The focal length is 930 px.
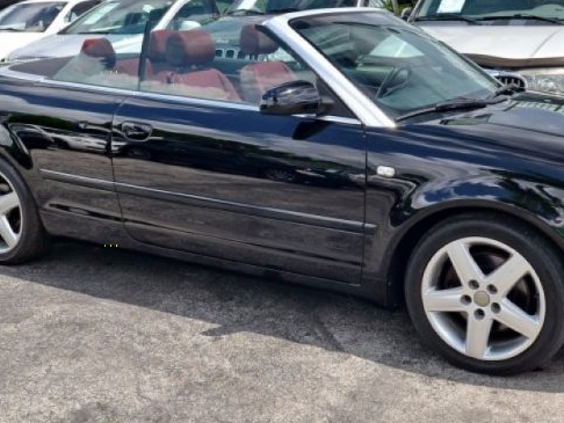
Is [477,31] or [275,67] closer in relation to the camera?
[275,67]

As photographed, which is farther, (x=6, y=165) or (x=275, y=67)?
(x=6, y=165)

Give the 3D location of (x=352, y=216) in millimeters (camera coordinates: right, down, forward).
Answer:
(305, 20, 4026)

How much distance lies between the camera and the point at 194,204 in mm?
4486

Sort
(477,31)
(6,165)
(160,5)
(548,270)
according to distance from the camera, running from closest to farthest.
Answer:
(548,270)
(6,165)
(477,31)
(160,5)

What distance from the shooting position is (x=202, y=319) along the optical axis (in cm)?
457

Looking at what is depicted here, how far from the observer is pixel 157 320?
15.0 feet

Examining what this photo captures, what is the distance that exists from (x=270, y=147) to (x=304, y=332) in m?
0.88

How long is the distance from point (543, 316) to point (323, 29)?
5.95 ft

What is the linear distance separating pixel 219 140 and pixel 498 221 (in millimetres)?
1395

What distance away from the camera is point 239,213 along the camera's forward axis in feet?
14.3

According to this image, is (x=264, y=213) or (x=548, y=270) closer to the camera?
(x=548, y=270)

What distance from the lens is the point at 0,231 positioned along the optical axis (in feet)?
17.7

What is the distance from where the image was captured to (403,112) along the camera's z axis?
4.14m

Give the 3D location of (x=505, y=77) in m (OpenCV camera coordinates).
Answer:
(1.32, -0.80, 5.42)

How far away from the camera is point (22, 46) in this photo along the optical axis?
1202 cm

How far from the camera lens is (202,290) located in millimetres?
4964

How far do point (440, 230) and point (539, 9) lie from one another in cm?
501

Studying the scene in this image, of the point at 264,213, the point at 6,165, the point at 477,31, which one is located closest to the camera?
the point at 264,213

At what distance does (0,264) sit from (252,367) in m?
2.13

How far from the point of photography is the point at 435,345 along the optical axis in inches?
154

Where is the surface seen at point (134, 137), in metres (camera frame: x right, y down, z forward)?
(-0.73, -0.37, 4.66)

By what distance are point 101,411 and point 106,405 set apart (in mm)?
57
